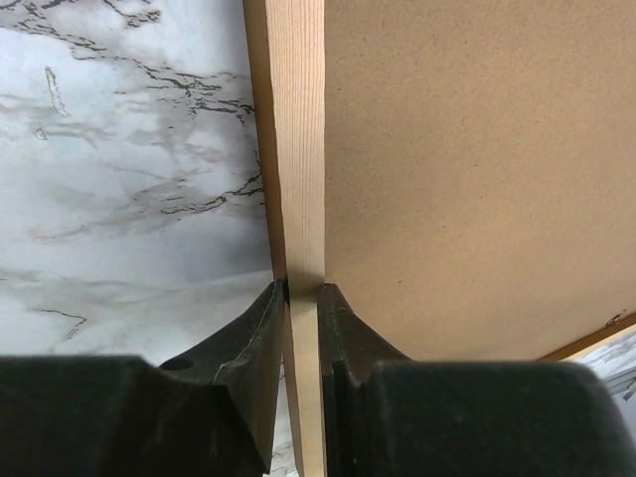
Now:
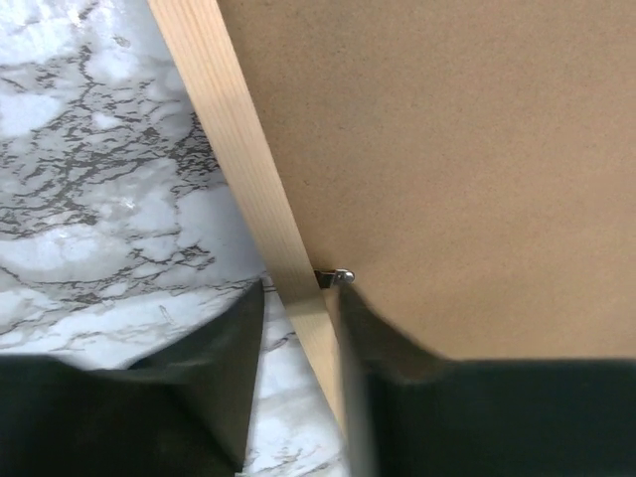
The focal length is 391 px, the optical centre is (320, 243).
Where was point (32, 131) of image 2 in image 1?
out of view
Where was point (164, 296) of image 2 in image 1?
[59, 52]
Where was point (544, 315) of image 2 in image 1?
[496, 251]
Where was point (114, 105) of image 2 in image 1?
out of view
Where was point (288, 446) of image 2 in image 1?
hidden
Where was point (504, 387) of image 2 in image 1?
on the gripper
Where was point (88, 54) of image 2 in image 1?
out of view
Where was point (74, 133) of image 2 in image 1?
out of view
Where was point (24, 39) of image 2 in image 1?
out of view
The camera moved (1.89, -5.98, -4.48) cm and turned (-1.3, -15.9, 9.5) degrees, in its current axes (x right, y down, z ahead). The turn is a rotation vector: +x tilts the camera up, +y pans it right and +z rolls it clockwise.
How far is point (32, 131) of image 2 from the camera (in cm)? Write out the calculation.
Same point in image 1: out of view, so can't triangulate
Depth: about 10.9 cm
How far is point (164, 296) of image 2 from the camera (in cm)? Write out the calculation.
Same point in image 1: (59, 52)
Lens distortion: small
Corrected for the turn = (59, 52) rotated by (1.3, 15.9, -9.5) degrees = (169, 100)
Shift in y = 100 - 296 = -196 px
Pixels from centre = 100 - 243 = -143 px
Depth = (focal length * move down - pixels from centre * move ahead) / shift = (391 * (-5.98) - (-143) * (-4.48)) / (-196) = (-2338.18 - 640.64) / (-196) = -2978.82 / (-196) = 15.2 cm
